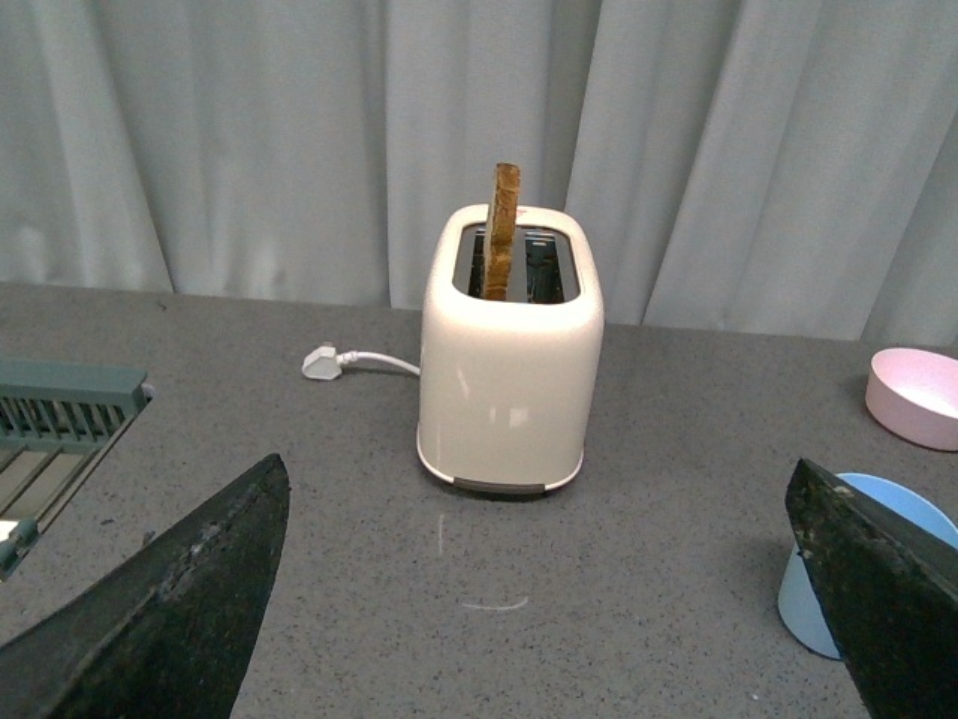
**I need the approach-axis distance from the fingertips to the cup. Roughly is fine.**
167 millimetres.

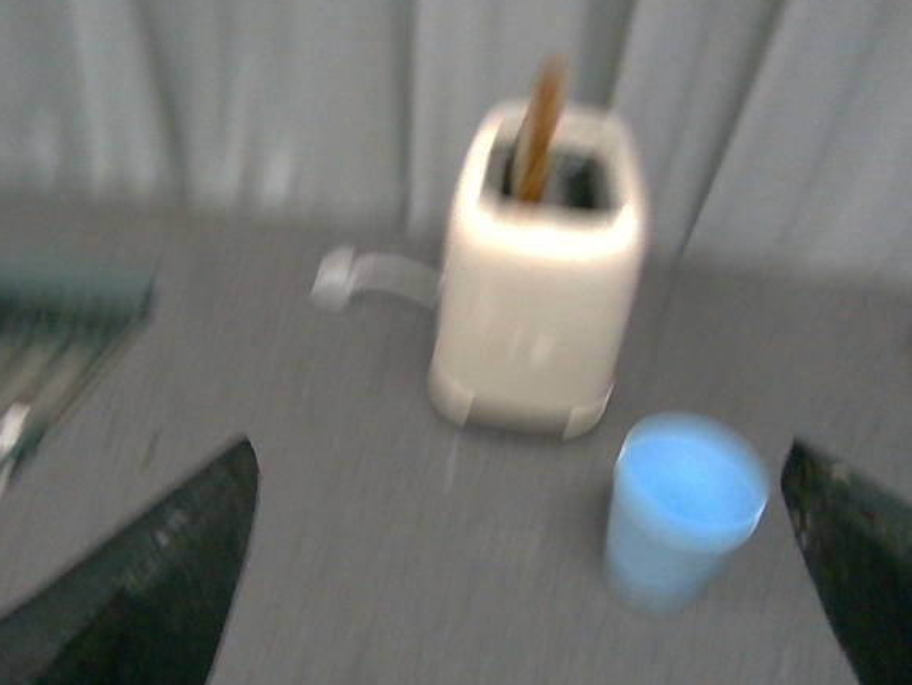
**I need the approach-axis distance from the fingertips to the cup at column 688, row 479. Roughly is fine.**
211 millimetres.

